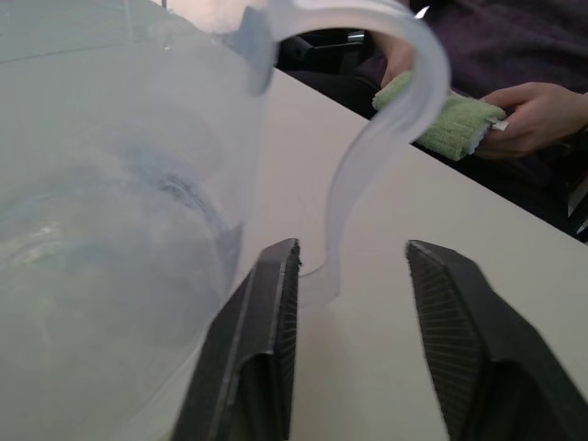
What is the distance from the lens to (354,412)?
0.230 feet

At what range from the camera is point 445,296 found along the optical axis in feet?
0.24

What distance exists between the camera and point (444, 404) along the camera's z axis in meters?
0.07

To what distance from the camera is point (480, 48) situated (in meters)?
0.57

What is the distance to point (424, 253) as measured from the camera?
3.35 inches

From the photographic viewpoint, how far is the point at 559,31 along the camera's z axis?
21.04 inches

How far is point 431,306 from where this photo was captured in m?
0.08

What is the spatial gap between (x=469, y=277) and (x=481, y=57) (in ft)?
2.08

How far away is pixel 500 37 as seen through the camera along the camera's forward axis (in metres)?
0.56

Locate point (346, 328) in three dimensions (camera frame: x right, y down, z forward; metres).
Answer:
(0.014, 0.028, 0.094)

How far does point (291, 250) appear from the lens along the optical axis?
85 millimetres

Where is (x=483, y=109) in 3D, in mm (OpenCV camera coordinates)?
(224, -129, 420)

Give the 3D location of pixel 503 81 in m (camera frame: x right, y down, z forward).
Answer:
(0.336, -0.220, 0.569)

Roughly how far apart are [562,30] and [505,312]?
26.13 inches

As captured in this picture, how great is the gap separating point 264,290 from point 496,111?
455mm
